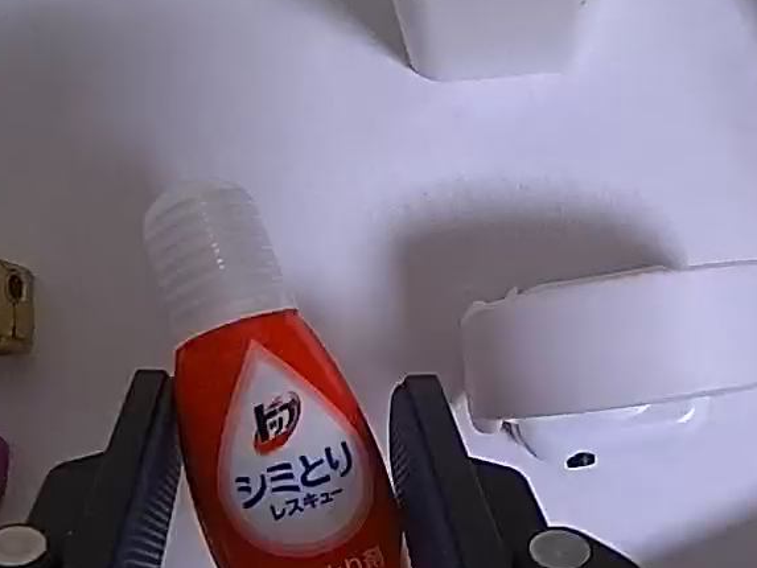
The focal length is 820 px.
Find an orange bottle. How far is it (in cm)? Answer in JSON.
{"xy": [287, 476], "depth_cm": 10.2}
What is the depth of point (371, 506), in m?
0.103
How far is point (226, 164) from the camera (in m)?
0.181
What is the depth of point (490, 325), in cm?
12.6
